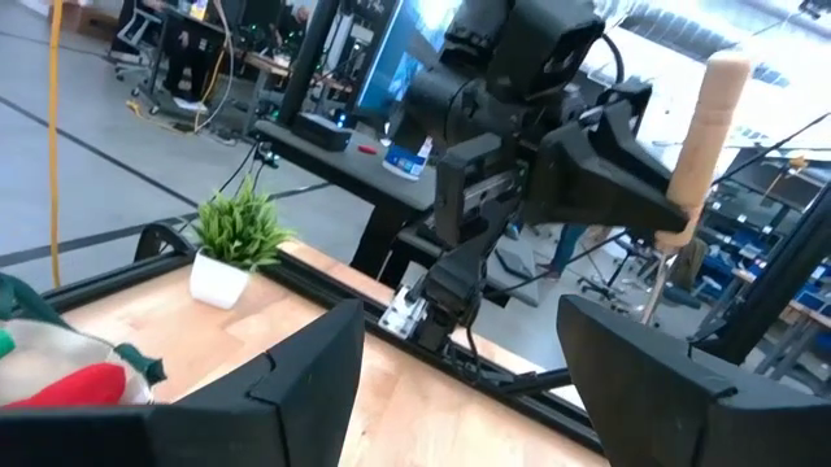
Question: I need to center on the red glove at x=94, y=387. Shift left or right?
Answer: left

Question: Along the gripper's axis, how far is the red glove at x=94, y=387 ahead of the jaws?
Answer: around 78 mm

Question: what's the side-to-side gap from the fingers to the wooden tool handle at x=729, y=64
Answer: 116 mm right

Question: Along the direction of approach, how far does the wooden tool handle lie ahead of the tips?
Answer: around 87 mm

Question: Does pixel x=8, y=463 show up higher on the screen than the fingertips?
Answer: no

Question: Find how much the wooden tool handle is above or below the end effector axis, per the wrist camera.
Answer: 64 mm up

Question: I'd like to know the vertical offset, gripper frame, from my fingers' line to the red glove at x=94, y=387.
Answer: 91 mm down

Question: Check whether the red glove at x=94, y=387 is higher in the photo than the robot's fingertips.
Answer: no

